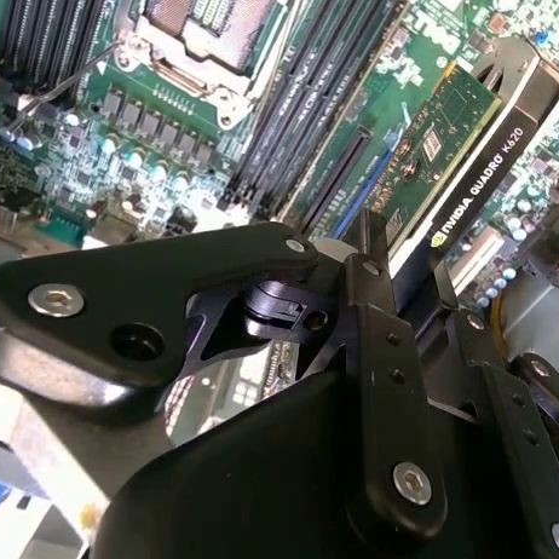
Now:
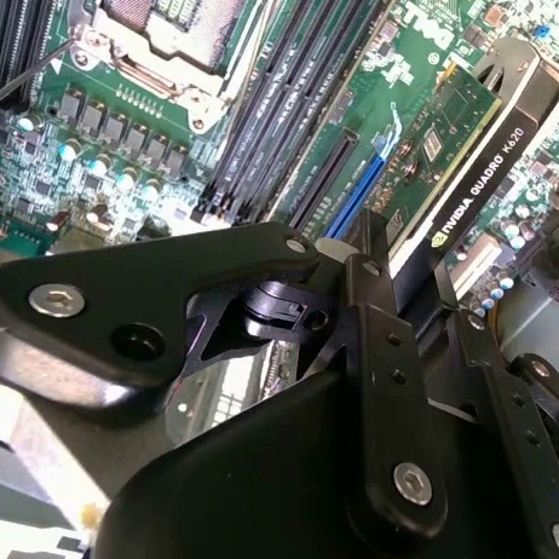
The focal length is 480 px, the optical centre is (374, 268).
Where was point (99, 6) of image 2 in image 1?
[142, 14]
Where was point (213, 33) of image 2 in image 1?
[242, 38]
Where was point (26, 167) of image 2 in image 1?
[69, 159]
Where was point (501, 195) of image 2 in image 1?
[504, 190]
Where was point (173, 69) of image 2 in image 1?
[205, 71]
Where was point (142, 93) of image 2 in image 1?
[176, 92]
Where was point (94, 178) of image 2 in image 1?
[130, 170]
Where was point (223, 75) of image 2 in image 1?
[249, 76]
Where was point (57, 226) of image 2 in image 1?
[95, 214]
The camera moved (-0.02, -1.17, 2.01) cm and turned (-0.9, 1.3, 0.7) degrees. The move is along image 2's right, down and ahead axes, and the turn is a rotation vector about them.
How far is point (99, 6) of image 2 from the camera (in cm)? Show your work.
In image 1: (142, 14)
Lens distortion: small
Without the rotation = (142, 14) rotated by (0.9, -1.3, -0.7) degrees = (123, 4)
Parallax in x = 123 − 99 = 24 px
Pixels from centre = 123 − 374 = -251 px
Depth = (focal length × move right − pixels from centre × move ahead) ÷ parallax = (480 × (-0.02) − (-251) × 2.01) ÷ 24 = (-9.6 − (-504.51)) ÷ 24 = 494.91 ÷ 24 = 20.6 cm
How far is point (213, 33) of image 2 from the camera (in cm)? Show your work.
In image 1: (242, 38)
Lens distortion: small
Without the rotation = (242, 38) rotated by (0.9, -1.3, -0.7) degrees = (226, 29)
Parallax in x = 226 − 213 = 13 px
Pixels from centre = 226 − 374 = -148 px
Depth = (focal length × move right − pixels from centre × move ahead) ÷ parallax = (480 × (-0.02) − (-148) × 2.01) ÷ 13 = (-9.6 − (-297.48)) ÷ 13 = 287.88 ÷ 13 = 22.1 cm
